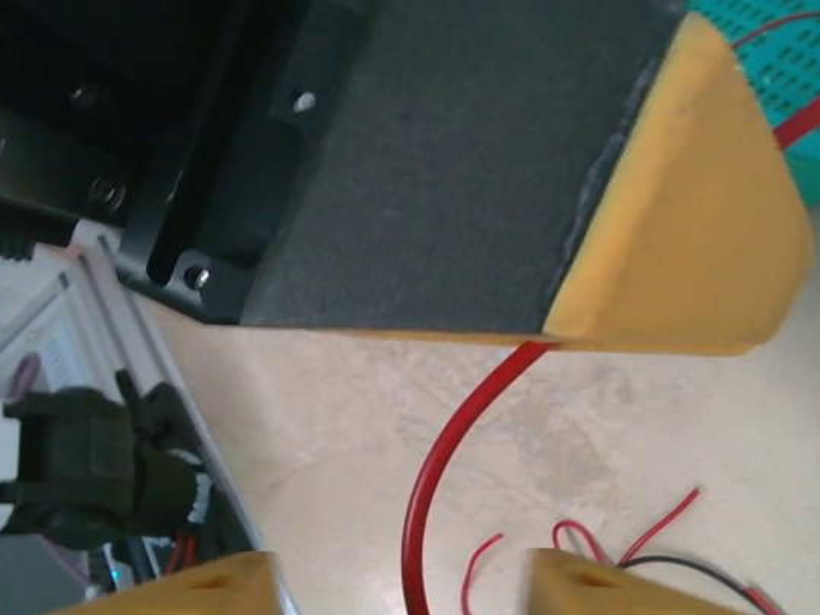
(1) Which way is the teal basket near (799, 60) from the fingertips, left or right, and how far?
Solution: right 24.7 centimetres
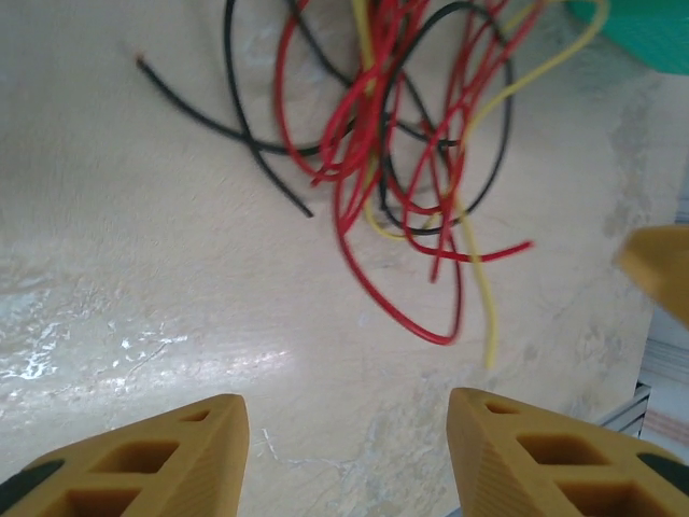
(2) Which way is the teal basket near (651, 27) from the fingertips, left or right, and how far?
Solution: right 21.0 centimetres
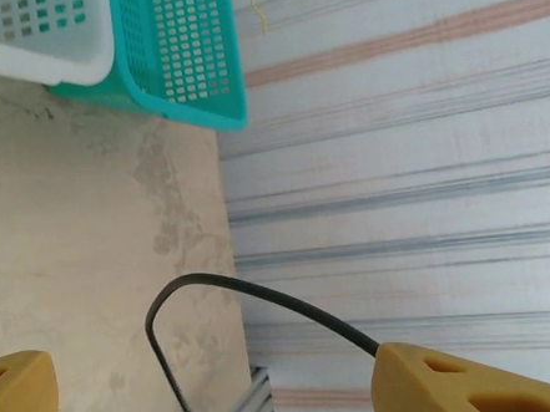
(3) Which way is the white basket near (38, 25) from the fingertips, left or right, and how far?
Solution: left 12.3 centimetres
